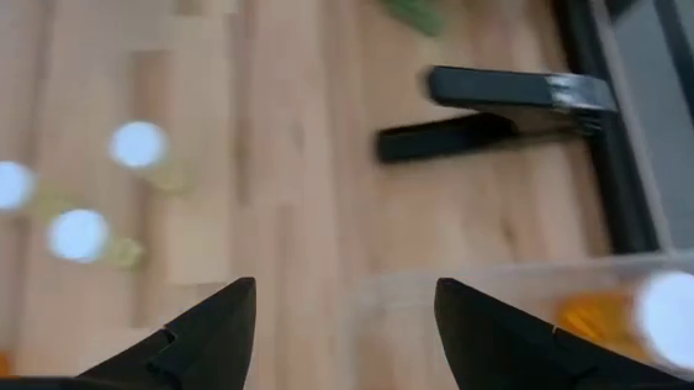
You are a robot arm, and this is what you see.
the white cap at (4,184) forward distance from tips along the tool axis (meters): 0.106
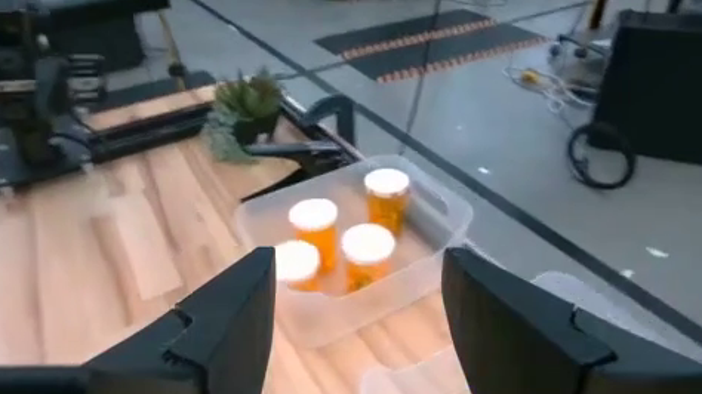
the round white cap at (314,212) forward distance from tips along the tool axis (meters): 0.332
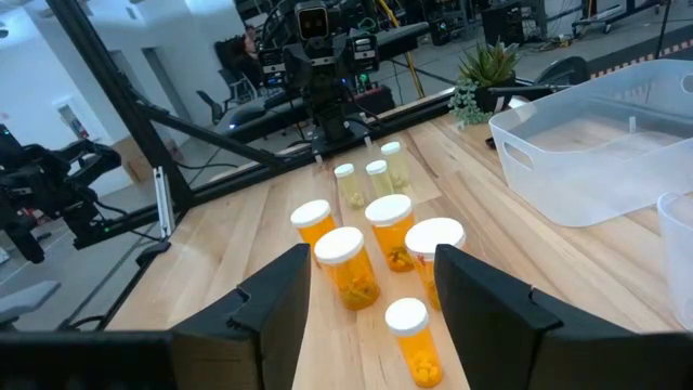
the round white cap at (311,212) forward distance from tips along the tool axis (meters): 0.258
